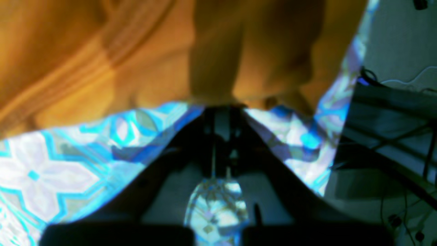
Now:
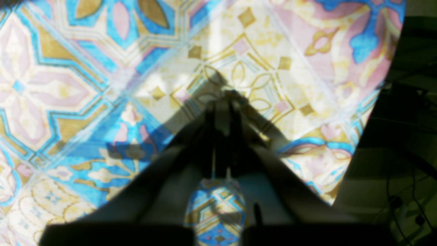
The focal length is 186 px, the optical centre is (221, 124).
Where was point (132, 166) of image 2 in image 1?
hidden
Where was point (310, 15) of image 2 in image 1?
[266, 121]
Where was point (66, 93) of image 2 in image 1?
[74, 179]
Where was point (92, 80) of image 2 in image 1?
[95, 170]
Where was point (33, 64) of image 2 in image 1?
[47, 159]
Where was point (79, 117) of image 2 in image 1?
[83, 197]
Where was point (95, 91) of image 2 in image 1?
[97, 178]
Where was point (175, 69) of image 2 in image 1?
hidden
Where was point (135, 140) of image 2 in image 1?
hidden
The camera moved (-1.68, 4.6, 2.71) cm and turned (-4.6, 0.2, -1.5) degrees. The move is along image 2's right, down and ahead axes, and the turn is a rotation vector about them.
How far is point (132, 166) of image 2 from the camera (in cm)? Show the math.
In image 1: hidden, so can't triangulate
Depth by eye ≈ 13.2 cm
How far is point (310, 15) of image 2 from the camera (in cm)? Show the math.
In image 1: (266, 121)
Lens distortion: small
With the camera's turn undone = (266, 121) rotated by (4.6, -0.2, 1.5) degrees = (266, 107)
Parallax in y = 107 − 15 = 92 px
Pixels from centre = 107 − 124 = -17 px
Depth = (focal length × move down − pixels from centre × move ahead) ÷ parallax = (186 × 4.6 − (-17) × 2.71) ÷ 92 = (855.6 − (-46.07)) ÷ 92 = 901.67 ÷ 92 = 9.8 cm
